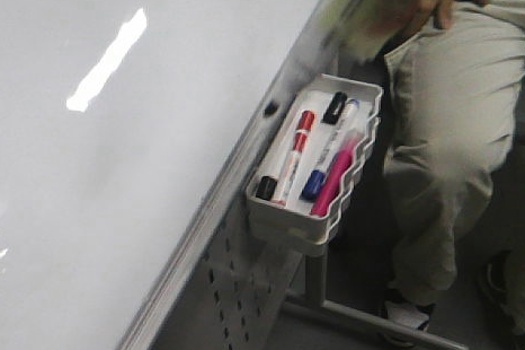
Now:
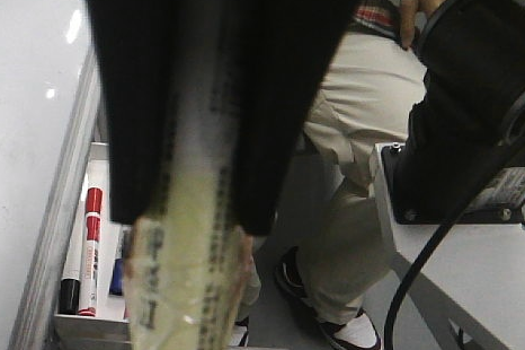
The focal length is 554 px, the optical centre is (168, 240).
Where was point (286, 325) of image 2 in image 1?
[474, 327]
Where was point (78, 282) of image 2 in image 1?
[276, 181]
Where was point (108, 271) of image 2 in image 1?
[304, 178]
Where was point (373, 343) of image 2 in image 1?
out of view
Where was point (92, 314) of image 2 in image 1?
[282, 205]
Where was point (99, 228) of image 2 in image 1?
[305, 143]
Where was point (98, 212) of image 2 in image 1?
[307, 131]
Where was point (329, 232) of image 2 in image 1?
out of view
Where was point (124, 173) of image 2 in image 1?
moved
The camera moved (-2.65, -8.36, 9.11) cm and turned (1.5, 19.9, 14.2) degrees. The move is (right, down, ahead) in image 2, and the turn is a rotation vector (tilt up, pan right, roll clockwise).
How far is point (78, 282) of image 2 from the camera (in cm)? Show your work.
Match in image 1: (276, 181)
Lens distortion: small
With the camera's turn undone = (276, 181) rotated by (-1.5, -19.9, -14.2) degrees = (68, 195)
Parallax in y = 195 - 282 = -87 px
Pixels from centre = 195 - 240 = -45 px
Depth = (focal length * move down - pixels from centre * move ahead) / parallax = (554 * (-8.36) - (-45) * 9.11) / (-87) = (-4631.44 - (-409.95)) / (-87) = -4221.49 / (-87) = 48.5 cm
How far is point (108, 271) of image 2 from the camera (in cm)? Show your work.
Match in image 1: (304, 178)
Lens distortion: small
With the camera's turn undone = (304, 178) rotated by (-1.5, -19.9, -14.2) degrees = (93, 187)
Parallax in y = 187 - 271 = -84 px
Pixels from centre = 187 - 240 = -53 px
Depth = (focal length * move down - pixels from centre * move ahead) / parallax = (554 * (-8.36) - (-53) * 9.11) / (-84) = (-4631.44 - (-482.83)) / (-84) = -4148.61 / (-84) = 49.4 cm
